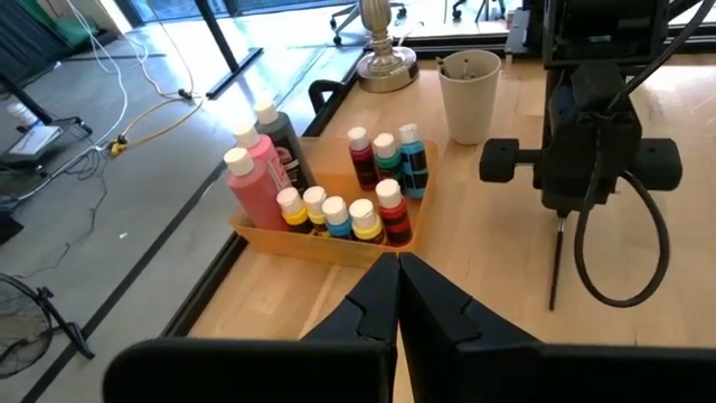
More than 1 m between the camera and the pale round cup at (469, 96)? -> No
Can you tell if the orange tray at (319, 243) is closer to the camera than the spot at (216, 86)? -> Yes
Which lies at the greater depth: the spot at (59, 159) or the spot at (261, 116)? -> My answer is the spot at (59, 159).
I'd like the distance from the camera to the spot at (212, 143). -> I'd say 2.35 m.
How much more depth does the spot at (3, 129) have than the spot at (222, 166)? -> It's 0.71 m farther away.
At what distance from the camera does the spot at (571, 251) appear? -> I'd estimate 0.42 m.
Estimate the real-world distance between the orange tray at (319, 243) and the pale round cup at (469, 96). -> I'd say 0.29 m.
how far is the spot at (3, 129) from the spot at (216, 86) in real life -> Around 1.73 m.
